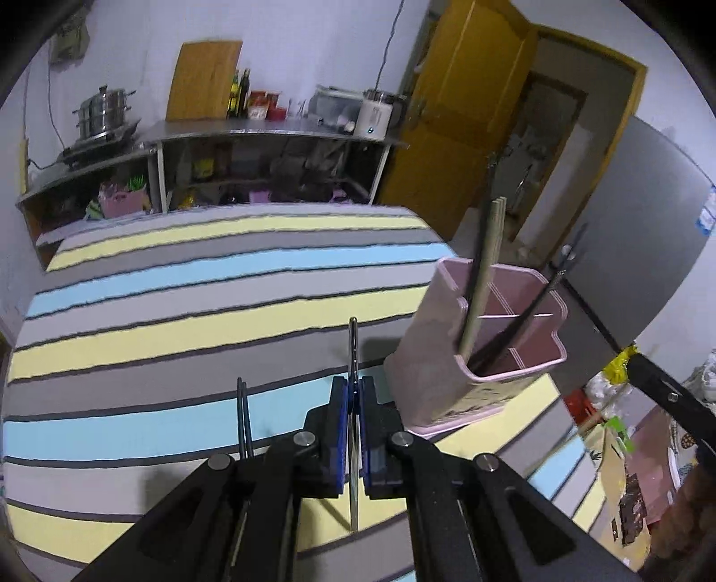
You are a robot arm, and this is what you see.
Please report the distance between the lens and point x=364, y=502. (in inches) Roughly 7.5 in.
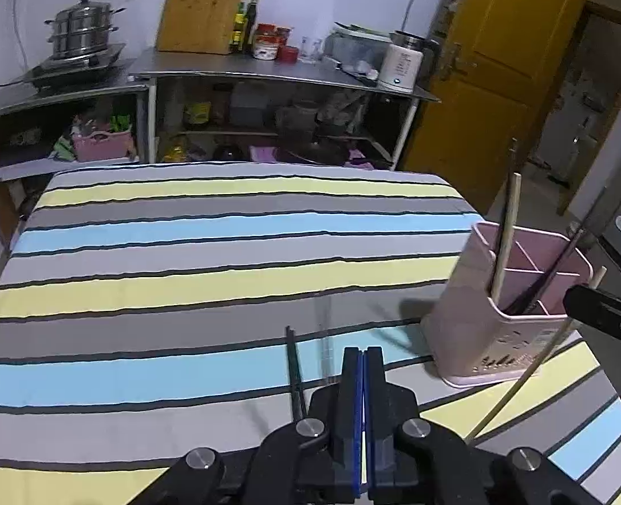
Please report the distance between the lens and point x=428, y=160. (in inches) Roughly 65.3 in.
